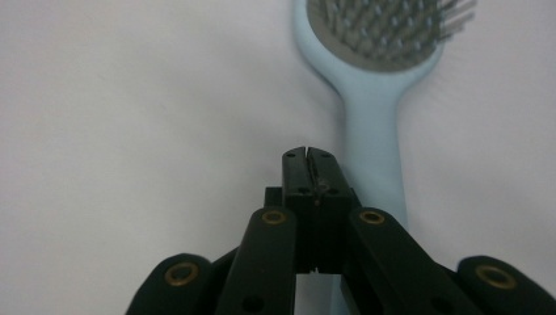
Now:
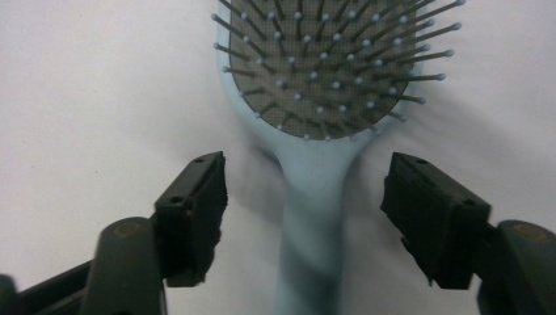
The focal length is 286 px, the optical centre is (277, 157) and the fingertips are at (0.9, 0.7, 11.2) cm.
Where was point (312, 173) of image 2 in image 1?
[371, 101]
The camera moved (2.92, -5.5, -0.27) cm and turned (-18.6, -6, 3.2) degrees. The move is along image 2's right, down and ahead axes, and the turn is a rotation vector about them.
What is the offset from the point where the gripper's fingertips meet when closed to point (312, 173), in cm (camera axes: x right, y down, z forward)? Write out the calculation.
In image 1: (371, 101)
Lens distortion: small
Corrected for the turn = (371, 101) rotated by (18.6, 6, -3.2) degrees = (415, -19)
Parallax in y = -19 − 173 = -192 px
Pixels from centre = -19 − 157 = -176 px
Depth = (focal length × move down − pixels from centre × move ahead) ÷ parallax = (286 × (-5.5) − (-176) × (-0.27)) ÷ (-192) = (-1573 − 47.52) ÷ (-192) = -1620.52 ÷ (-192) = 8.4 cm
Right of the camera = (x − centre x) × depth ÷ focal length = (312 − 277) × 8.4 ÷ 286 = 1.0 cm
Down from the camera = (y − centre y) × depth ÷ focal length = (173 − 157) × 8.4 ÷ 286 = 0.5 cm
From the fingertips = (right, down, depth) − fingertips = (1.0, 0.5, 8.4) − (0.9, 0.7, 11.2) = (0.1, -0.2, -2.8) cm
Is that point where the fingertips would close? maybe
